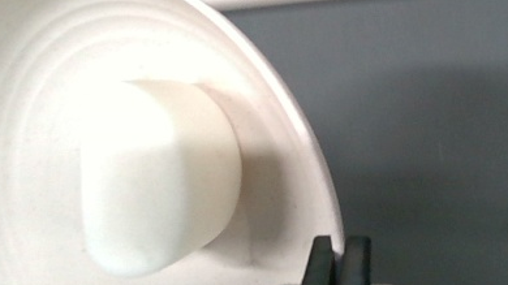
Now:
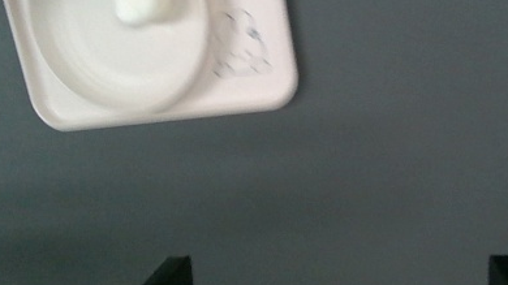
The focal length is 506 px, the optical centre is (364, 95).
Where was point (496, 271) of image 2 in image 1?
on the gripper
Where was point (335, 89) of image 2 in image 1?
out of view
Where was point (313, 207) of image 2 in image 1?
out of view
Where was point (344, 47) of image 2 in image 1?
out of view
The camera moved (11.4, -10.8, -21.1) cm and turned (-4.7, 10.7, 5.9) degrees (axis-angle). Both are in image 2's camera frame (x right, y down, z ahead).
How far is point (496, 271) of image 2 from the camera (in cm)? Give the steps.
In image 1: it moves with the camera, so can't triangulate
Estimated depth ≈ 13.8 cm
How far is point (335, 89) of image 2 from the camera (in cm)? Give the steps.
In image 1: out of view, so can't triangulate
Estimated depth ≈ 49.6 cm
